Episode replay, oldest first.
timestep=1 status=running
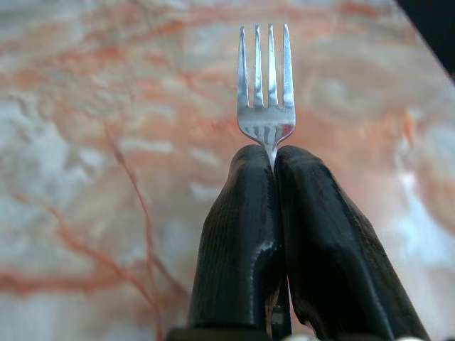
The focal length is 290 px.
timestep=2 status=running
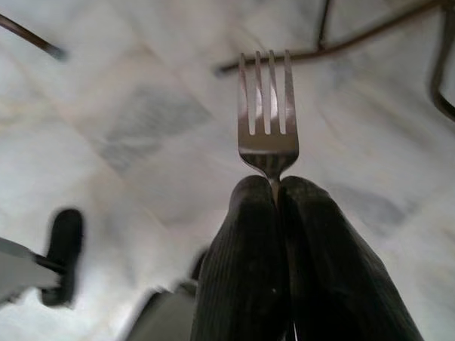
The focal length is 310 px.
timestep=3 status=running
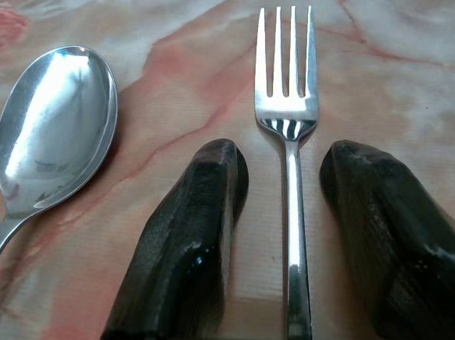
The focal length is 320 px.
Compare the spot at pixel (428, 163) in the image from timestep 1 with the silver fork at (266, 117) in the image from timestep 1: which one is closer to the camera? silver fork at (266, 117) in the image from timestep 1
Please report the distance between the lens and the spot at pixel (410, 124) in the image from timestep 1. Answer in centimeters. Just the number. 19.4
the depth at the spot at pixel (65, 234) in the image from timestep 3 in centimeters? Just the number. 10.3
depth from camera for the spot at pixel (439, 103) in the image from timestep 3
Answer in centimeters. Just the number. 11.7
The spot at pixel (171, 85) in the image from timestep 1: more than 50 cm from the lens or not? No
